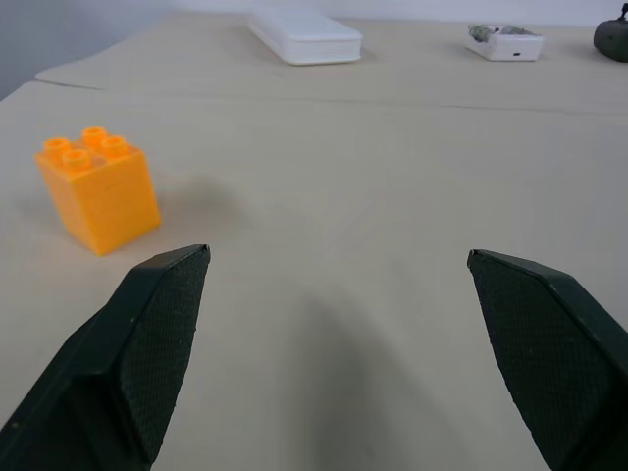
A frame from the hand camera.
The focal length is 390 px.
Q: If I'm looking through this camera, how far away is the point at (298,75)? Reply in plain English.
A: The point at (298,75) sits 38.2 cm from the camera.
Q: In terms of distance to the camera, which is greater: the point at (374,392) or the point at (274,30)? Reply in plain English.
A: Of the point at (374,392) and the point at (274,30), the one farther from the camera is the point at (274,30).
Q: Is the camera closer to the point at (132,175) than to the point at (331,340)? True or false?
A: false
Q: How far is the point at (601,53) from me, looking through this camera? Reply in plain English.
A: The range from the camera to the point at (601,53) is 48.0 cm.
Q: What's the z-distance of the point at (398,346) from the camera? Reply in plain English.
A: From the lens, the point at (398,346) is about 13.2 cm away.
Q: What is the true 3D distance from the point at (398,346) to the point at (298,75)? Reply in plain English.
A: A straight line from the point at (398,346) to the point at (298,75) would be 32.2 cm long.
